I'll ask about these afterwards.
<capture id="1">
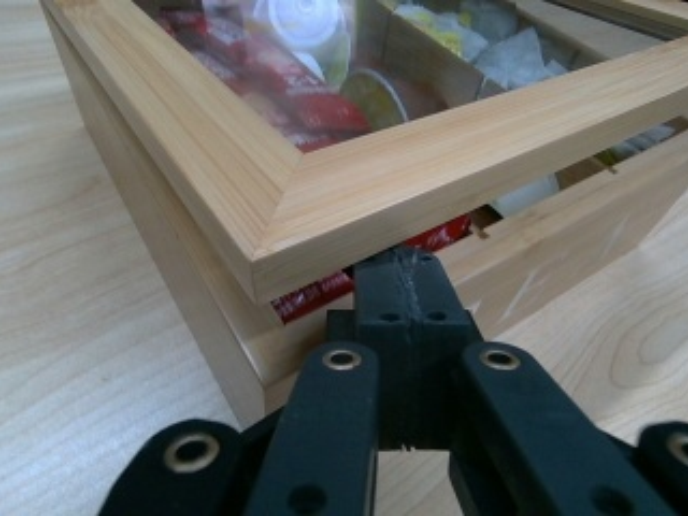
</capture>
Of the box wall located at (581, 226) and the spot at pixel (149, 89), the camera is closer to the spot at pixel (149, 89).
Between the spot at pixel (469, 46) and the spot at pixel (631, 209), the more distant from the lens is the spot at pixel (469, 46).
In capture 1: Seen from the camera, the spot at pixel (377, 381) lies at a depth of 6.7 centimetres.
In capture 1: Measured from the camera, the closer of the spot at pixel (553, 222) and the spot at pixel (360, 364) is the spot at pixel (360, 364).
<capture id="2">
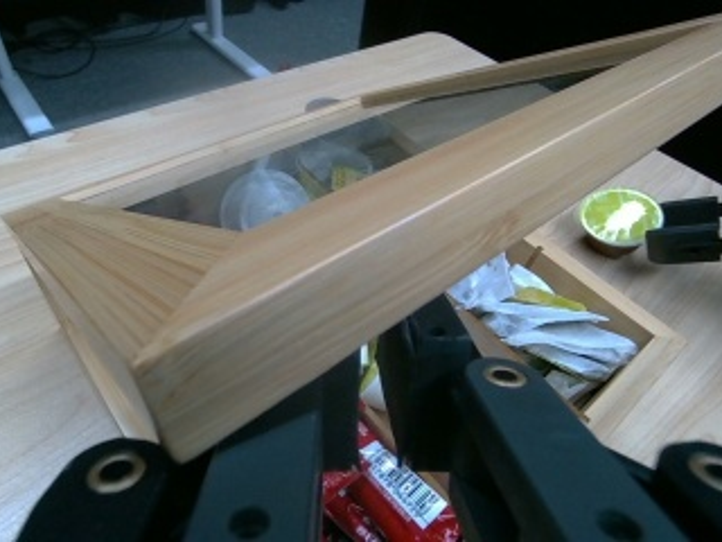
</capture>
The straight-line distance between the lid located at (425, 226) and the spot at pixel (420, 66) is 53.4 centimetres.
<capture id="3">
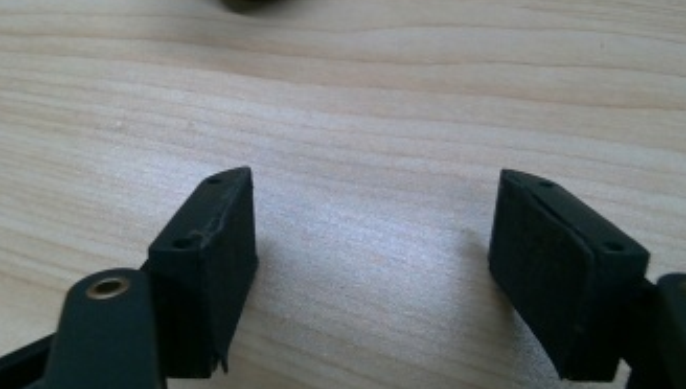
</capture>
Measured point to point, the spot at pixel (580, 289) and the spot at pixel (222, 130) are 9.5 centimetres apart.
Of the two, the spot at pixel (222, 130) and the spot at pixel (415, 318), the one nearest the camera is the spot at pixel (415, 318).
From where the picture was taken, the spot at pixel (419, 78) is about 13.6 centimetres away.
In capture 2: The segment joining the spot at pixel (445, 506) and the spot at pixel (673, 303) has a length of 28.7 centimetres.
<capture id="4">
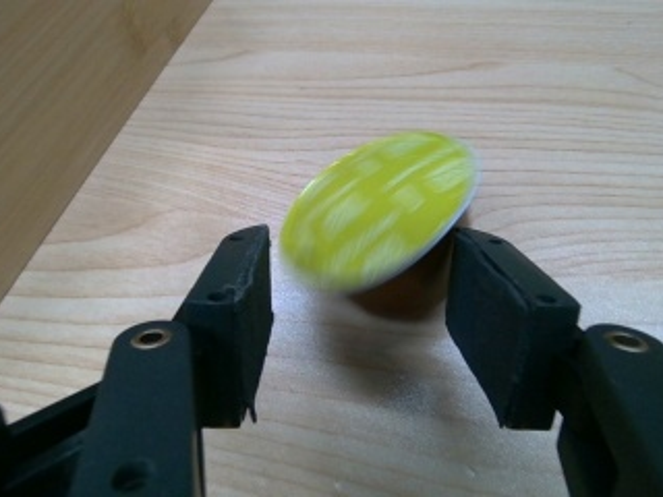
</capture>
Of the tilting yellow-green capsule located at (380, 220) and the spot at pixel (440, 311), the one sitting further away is the spot at pixel (440, 311).
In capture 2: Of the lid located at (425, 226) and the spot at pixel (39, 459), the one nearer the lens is the lid located at (425, 226).
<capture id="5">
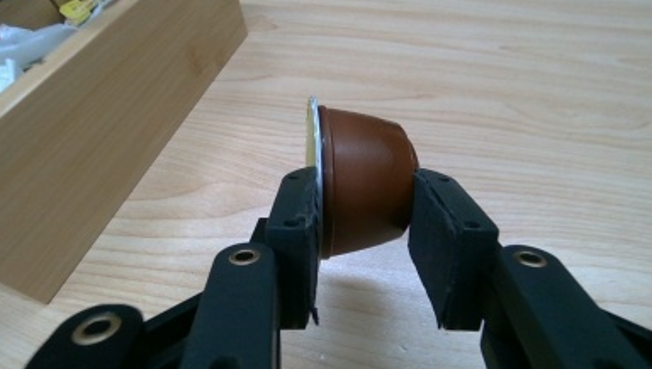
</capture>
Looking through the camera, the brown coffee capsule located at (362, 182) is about 8.9 centimetres away.
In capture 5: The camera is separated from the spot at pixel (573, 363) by 4.5 centimetres.
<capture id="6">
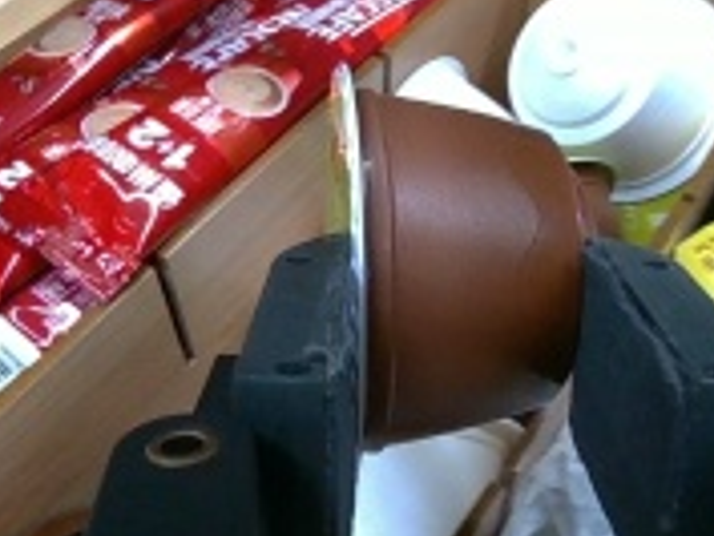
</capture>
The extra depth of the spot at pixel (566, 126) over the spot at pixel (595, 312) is 9.8 centimetres.
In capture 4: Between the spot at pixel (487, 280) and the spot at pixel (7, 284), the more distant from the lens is the spot at pixel (7, 284).
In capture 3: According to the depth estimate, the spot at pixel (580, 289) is 6.7 centimetres from the camera.
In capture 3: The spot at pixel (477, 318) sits 10.2 centimetres from the camera.
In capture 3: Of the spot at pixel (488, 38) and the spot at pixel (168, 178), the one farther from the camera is the spot at pixel (488, 38).
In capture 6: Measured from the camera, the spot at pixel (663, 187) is 19.9 centimetres away.
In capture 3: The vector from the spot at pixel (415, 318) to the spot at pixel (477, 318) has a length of 1.4 centimetres.
